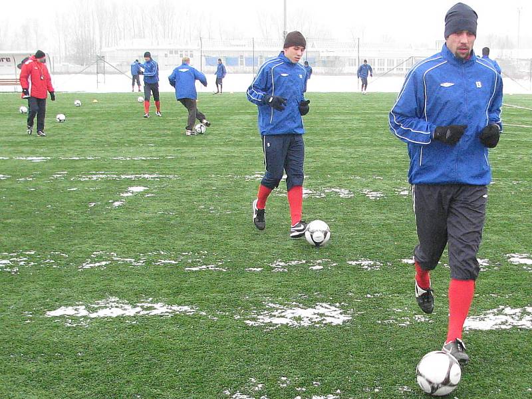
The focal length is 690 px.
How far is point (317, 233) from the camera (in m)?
6.57
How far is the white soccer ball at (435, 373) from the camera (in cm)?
356.8
